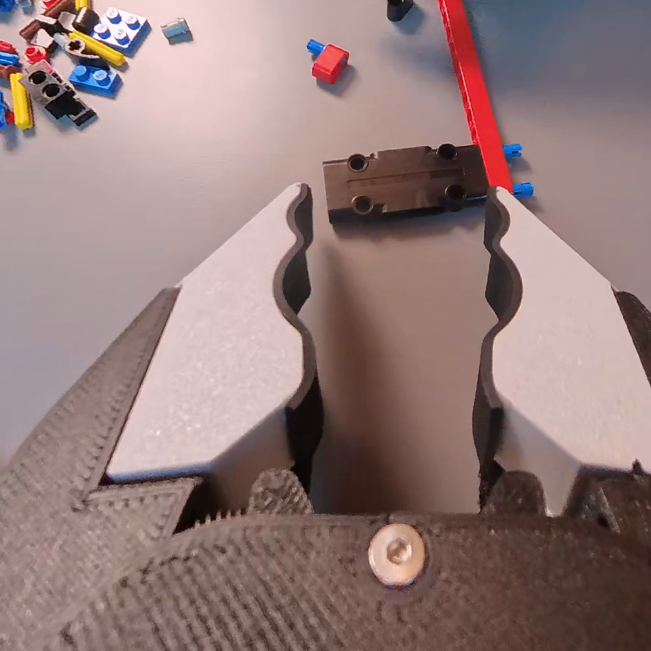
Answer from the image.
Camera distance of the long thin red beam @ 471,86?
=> ~6.1 in
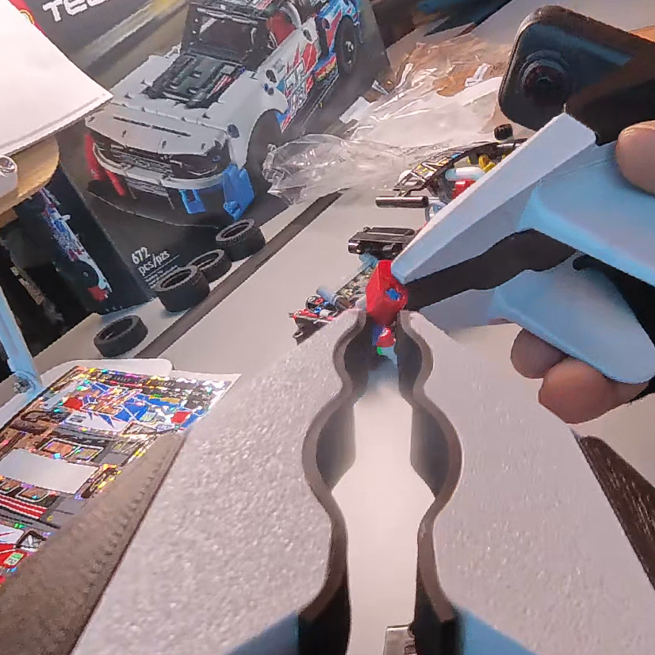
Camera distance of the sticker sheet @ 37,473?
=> ~16.3 in
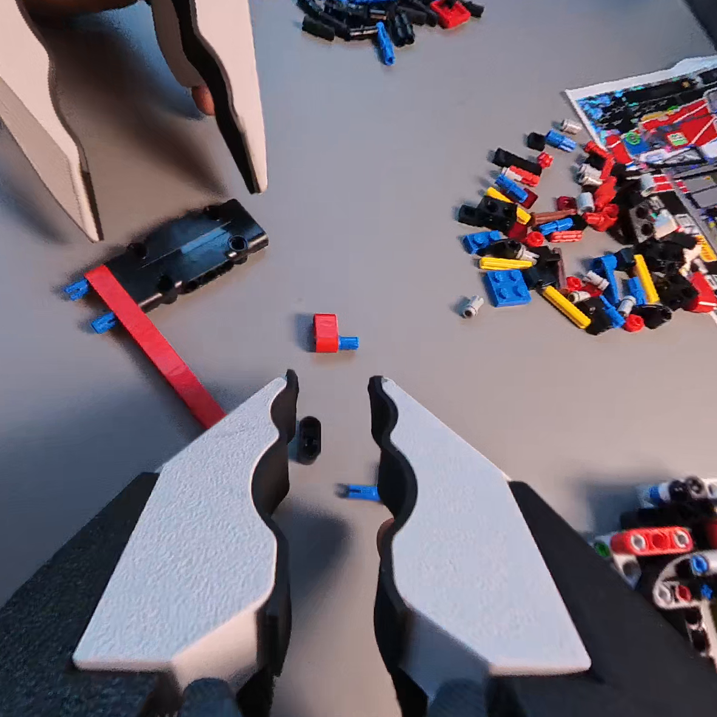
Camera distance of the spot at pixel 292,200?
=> ~8.5 in
